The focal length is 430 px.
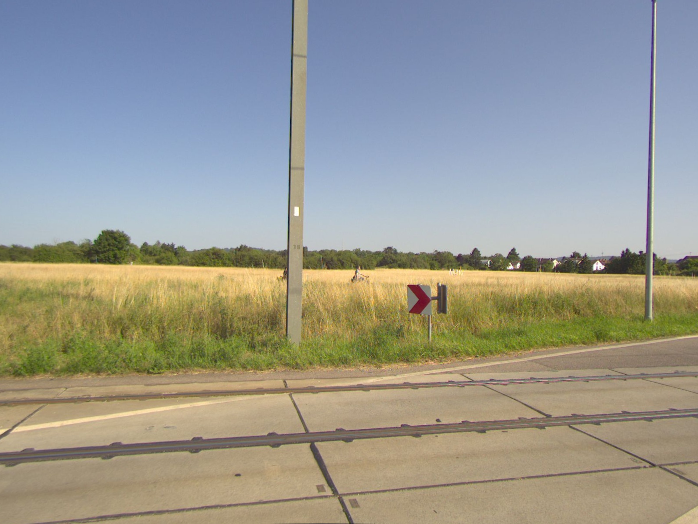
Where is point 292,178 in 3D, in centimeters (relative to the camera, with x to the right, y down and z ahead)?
(-92, -129, 685)

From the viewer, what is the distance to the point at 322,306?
29.1ft

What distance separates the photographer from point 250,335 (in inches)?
308

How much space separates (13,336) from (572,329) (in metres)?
10.3

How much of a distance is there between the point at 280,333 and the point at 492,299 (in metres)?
6.60

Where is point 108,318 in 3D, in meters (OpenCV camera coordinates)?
(-4.12, 0.94, 7.12)

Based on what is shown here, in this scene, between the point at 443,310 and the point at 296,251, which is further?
the point at 443,310

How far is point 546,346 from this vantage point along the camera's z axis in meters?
8.16

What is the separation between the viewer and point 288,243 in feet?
22.6

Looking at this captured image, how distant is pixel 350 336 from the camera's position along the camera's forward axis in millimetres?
7822

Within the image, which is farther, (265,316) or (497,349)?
(265,316)

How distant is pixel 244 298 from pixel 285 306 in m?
2.36

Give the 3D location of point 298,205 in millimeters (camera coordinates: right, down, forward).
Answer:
(-831, -868, 6886)

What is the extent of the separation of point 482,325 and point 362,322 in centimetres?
299

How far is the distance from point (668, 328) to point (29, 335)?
13118mm

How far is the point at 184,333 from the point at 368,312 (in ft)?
12.1

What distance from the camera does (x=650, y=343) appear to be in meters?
8.93

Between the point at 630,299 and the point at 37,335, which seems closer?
the point at 37,335

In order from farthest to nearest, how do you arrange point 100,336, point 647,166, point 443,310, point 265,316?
point 647,166 > point 443,310 > point 265,316 > point 100,336

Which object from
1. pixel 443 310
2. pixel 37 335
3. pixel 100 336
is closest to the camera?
pixel 37 335

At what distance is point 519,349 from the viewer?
785 centimetres

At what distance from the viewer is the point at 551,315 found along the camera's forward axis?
11217mm

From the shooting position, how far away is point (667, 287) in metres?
15.8
